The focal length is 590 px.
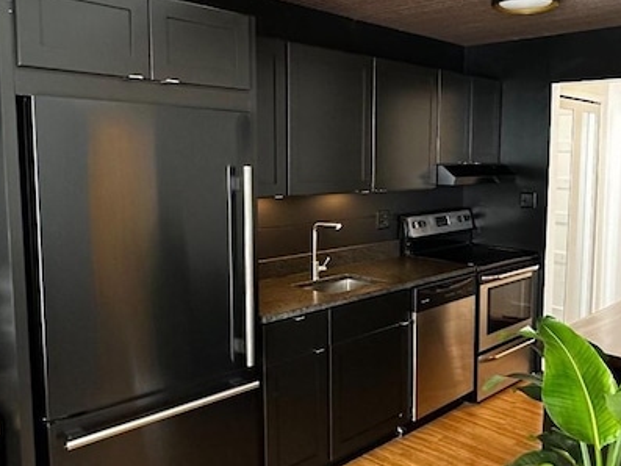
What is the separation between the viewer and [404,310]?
328 cm

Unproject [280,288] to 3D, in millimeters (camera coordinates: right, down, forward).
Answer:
(-151, 297, 3210)

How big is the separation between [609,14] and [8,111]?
3.15 m

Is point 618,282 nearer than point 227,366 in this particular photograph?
No

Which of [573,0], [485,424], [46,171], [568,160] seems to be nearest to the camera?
[46,171]

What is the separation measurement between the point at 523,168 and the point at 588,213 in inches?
34.7

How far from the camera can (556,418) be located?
158cm

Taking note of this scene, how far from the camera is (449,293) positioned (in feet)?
11.5

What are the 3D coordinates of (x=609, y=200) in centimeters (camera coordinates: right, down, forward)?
(255, -27, 476)

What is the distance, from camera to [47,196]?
2.02 meters

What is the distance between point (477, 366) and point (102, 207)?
265cm

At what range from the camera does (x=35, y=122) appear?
197 centimetres

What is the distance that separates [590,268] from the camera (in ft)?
15.4

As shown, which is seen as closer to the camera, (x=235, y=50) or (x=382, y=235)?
(x=235, y=50)

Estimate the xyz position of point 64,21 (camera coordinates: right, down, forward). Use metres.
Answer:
(-0.80, -0.70, 2.01)

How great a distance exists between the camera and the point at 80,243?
210 cm

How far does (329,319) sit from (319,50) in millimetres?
1406

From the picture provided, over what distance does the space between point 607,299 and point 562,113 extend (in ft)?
5.94

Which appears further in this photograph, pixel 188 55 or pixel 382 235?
pixel 382 235

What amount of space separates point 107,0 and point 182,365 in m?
1.36

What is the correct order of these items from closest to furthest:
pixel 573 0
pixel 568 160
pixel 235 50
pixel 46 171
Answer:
pixel 46 171
pixel 235 50
pixel 573 0
pixel 568 160

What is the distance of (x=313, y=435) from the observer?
9.69 ft

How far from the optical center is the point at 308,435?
9.62 feet
